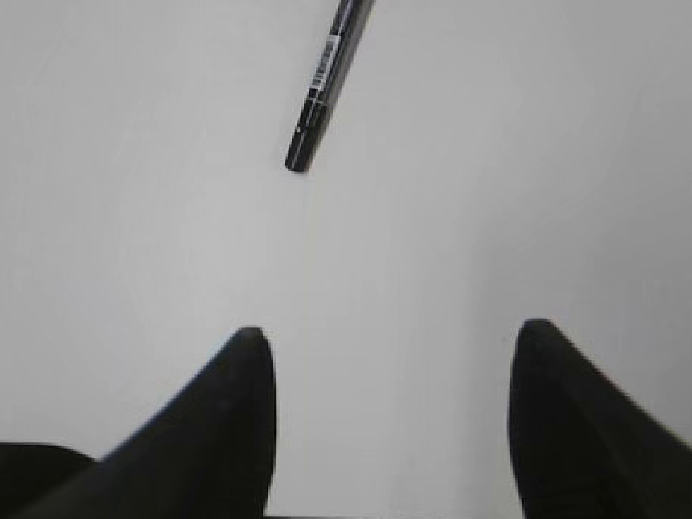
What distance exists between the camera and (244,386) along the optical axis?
101 millimetres

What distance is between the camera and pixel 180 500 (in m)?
0.076

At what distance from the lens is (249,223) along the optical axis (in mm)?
292

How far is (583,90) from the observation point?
10.97 inches

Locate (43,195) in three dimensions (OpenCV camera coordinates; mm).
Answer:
(-116, -25, 298)

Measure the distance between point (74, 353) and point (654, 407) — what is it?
0.734 ft

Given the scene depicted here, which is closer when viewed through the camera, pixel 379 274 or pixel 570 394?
pixel 570 394

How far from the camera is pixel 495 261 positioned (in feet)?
0.929

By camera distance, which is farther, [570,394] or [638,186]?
[638,186]

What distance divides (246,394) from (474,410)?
19.9cm

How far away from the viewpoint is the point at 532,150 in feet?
0.922

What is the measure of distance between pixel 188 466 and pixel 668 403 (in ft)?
0.803

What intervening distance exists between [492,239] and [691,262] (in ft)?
0.250

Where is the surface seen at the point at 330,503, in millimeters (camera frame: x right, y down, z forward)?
(-5, 94, 293)

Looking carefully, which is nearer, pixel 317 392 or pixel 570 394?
pixel 570 394

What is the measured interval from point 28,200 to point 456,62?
0.571 ft

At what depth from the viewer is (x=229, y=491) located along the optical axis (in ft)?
0.315

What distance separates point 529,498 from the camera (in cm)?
11.2

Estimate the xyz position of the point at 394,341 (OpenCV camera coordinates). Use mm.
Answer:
(19, 32, 288)

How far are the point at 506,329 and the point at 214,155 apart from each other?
13.2 cm

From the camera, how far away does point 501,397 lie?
0.285 m
